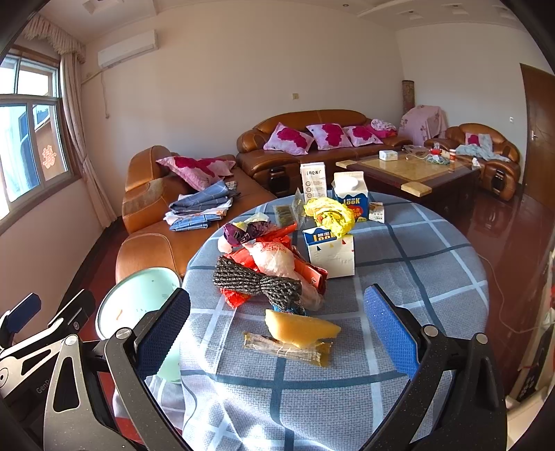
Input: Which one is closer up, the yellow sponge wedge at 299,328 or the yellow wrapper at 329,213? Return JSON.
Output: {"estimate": "yellow sponge wedge"}
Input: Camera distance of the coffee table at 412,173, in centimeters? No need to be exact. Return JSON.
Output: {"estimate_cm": 120}
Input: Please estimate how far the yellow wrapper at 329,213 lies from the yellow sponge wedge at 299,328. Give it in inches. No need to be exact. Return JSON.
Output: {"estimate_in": 7}
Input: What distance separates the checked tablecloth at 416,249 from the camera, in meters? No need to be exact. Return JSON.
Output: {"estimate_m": 0.35}
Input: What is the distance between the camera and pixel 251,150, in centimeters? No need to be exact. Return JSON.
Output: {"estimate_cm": 239}
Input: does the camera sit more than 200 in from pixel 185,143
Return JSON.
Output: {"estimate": false}
